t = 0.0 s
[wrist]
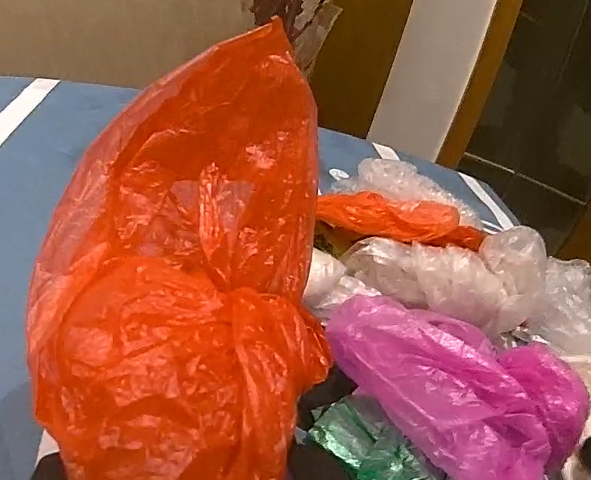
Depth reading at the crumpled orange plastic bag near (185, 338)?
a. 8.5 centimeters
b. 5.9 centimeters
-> a
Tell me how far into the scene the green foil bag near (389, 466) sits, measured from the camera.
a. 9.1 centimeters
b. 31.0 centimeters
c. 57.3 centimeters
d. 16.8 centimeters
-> d
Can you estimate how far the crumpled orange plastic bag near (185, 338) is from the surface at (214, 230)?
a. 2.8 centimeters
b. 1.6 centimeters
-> a
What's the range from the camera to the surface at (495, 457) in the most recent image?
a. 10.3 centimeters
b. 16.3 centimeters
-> b
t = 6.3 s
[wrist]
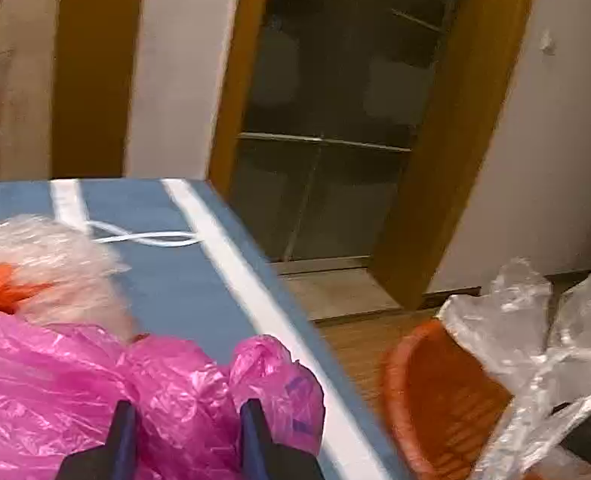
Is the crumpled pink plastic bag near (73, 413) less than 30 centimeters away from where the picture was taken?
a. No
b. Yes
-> b
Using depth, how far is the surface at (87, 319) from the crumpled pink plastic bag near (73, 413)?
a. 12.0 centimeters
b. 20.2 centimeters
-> a
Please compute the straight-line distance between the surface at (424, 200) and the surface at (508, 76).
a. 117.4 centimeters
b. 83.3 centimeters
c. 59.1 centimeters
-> c
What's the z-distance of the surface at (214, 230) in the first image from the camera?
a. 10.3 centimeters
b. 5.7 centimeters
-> a
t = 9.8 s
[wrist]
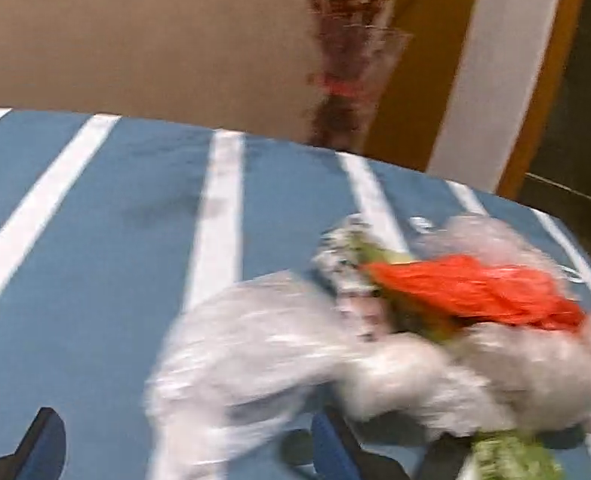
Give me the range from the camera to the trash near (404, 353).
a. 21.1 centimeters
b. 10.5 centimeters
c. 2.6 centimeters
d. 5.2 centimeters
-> a
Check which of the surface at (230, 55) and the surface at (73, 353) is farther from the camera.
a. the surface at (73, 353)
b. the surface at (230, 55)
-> b
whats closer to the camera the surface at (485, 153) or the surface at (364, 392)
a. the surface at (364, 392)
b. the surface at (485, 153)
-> a
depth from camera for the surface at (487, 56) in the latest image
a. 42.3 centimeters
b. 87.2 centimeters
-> b
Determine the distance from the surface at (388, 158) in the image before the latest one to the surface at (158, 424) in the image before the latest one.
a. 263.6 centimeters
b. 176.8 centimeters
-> b
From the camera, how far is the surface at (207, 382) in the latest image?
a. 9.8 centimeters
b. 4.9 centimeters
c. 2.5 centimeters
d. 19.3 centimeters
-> d
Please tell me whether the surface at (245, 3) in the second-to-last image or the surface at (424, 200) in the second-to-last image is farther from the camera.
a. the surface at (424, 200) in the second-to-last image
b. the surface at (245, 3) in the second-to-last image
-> a
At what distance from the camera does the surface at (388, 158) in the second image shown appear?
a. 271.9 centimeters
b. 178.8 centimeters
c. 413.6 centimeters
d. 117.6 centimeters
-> b
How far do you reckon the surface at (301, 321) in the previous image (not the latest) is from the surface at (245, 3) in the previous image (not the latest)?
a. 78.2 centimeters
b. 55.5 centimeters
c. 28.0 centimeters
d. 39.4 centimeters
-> a
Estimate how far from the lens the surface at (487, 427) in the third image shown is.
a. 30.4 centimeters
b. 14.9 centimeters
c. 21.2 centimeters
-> c
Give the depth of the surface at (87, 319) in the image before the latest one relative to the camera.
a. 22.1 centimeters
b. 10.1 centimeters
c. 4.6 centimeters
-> a
